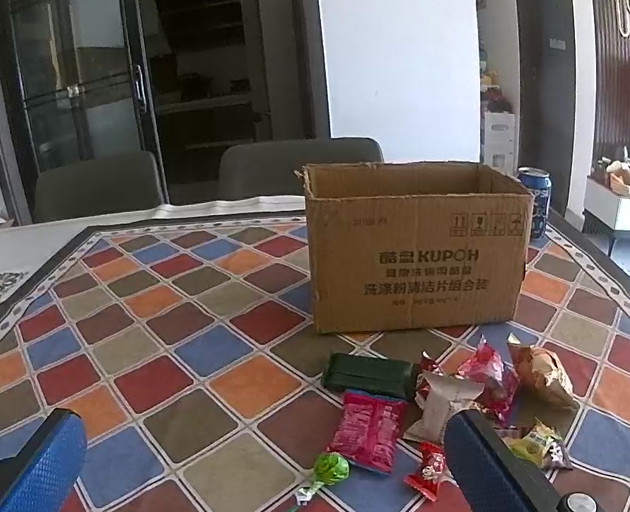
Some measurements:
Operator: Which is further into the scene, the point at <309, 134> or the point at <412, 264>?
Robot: The point at <309, 134>.
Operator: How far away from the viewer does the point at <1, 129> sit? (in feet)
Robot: Approx. 5.2 ft.
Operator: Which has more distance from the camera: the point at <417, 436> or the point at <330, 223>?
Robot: The point at <330, 223>.
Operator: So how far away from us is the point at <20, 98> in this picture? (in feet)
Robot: Approx. 5.3 ft.
